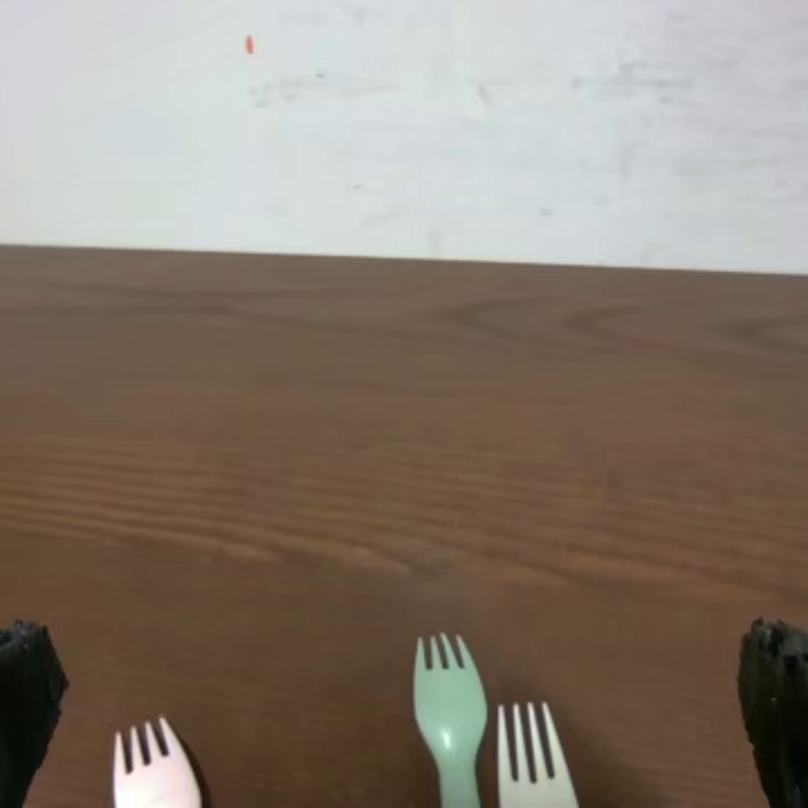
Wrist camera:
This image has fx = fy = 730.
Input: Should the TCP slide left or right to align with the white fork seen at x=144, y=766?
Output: left
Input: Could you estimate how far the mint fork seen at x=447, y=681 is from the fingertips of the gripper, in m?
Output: 0.189 meters
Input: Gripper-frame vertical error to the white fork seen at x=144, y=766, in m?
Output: down 0.148 meters
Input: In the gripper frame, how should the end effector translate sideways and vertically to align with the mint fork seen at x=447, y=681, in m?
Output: right 0.021 meters; down 0.139 meters
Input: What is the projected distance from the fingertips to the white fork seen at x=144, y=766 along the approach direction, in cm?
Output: 9.7 centimeters
